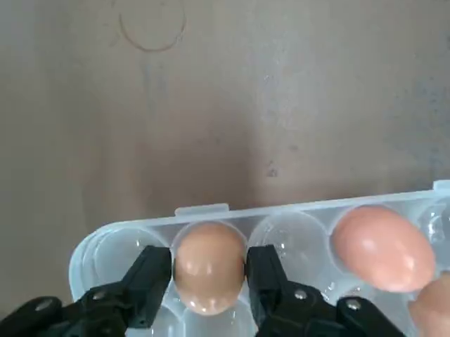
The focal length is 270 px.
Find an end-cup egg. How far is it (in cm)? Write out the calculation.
Pixel: (208, 265)
Edges: (209, 222), (209, 315)
Apparent size = 315 - 222 = 93 px
Actual size ≈ 4.5 cm
Distance = focal length · actual size / apparent size = 270 · 4.5 / 93 = 13.1 cm
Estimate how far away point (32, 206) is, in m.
0.191
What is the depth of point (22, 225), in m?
0.194
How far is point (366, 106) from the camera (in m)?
0.175
